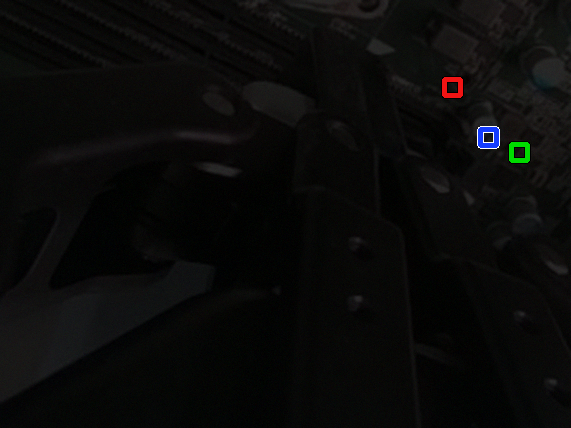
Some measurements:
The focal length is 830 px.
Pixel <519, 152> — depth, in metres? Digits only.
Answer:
0.219
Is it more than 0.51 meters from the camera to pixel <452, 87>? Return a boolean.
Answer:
false
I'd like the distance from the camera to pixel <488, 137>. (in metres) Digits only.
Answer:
0.210
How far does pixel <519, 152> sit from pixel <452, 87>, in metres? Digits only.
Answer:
0.027
